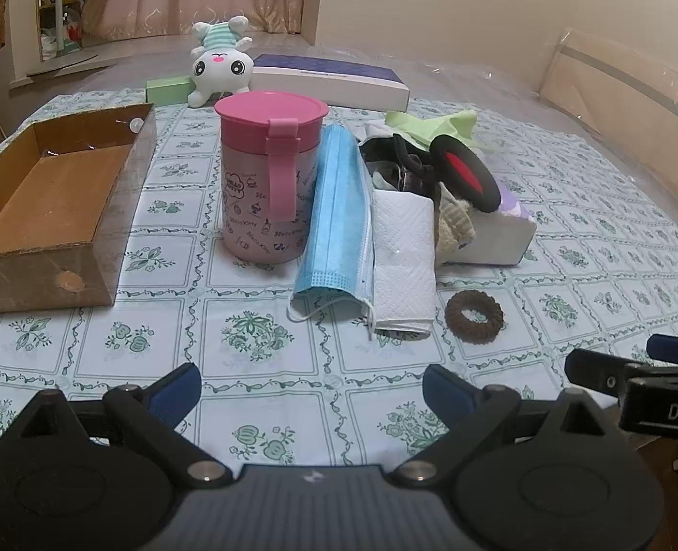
> What's the distance to the green cloth from the camera position?
The camera is 398 millimeters from the green cloth.
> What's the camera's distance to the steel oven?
This image doesn't seem to have a steel oven in it.
> Where in the image do you see a blue face mask, and how far from the camera (in mm)?
column 337, row 215, 283 millimeters
> Is there a pink lidded cup in view?
yes
> Hey, which is nearer the camera, pixel column 268, row 267 or the white plush toy?
pixel column 268, row 267
> Which is further into the scene, pixel column 272, row 20 or pixel column 493, row 23?
Pixel column 272, row 20, I'd say.
